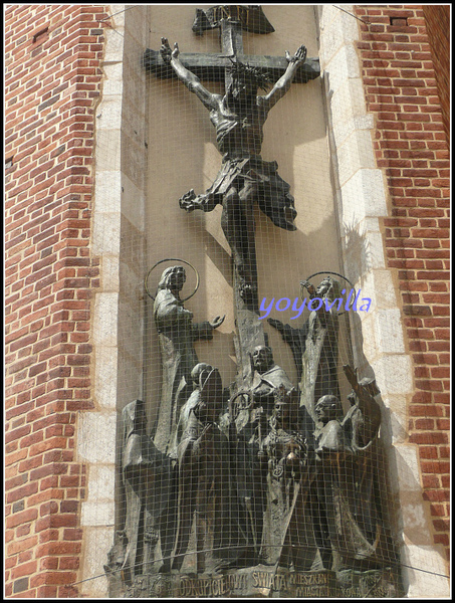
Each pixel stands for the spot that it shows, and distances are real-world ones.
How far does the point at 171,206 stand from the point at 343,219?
4.46 feet

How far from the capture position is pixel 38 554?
596 cm

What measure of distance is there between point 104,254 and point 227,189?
1.07 metres

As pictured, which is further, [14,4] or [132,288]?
[14,4]

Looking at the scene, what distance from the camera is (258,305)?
278 inches

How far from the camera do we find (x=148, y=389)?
6.75 meters

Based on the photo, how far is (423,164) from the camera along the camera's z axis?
24.1 feet

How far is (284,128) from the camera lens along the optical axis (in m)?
7.95

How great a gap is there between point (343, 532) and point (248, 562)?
0.63 metres

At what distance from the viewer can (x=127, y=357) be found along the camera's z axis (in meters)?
6.70

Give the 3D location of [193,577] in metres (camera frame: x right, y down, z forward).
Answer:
(-0.21, 1.68, 5.75)

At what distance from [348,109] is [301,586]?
383 centimetres

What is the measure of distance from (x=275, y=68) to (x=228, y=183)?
1.43m

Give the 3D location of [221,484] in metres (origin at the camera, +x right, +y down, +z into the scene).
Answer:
(-0.04, 1.18, 6.07)

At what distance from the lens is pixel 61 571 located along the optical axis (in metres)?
5.89

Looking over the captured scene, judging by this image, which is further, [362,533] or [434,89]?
[434,89]

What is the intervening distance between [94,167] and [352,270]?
2118 mm

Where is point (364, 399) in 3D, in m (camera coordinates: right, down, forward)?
(0.92, 0.66, 6.34)

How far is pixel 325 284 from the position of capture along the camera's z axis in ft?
22.8

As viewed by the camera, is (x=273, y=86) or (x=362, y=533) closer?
(x=362, y=533)

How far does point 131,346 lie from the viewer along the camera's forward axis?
6.78 m
